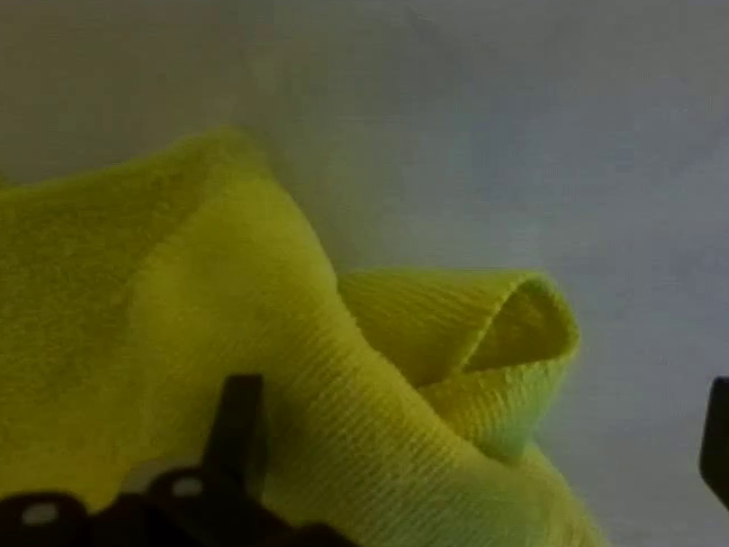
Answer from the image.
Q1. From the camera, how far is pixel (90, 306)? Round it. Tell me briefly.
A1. Relative to the camera, pixel (90, 306) sits at a depth of 0.20 m.

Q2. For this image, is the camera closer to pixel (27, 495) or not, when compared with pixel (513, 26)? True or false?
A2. true

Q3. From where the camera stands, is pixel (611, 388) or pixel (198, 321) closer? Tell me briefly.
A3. In the depth comparison of pixel (611, 388) and pixel (198, 321), the closer one is pixel (198, 321).

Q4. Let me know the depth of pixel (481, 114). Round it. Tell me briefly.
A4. Along the camera's viewing axis, pixel (481, 114) is 0.20 m out.

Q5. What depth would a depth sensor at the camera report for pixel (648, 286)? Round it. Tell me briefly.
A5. From where the picture was taken, pixel (648, 286) is about 0.21 m away.

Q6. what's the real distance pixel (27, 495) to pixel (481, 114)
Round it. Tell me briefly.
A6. The direct distance between pixel (27, 495) and pixel (481, 114) works out to 0.14 m.

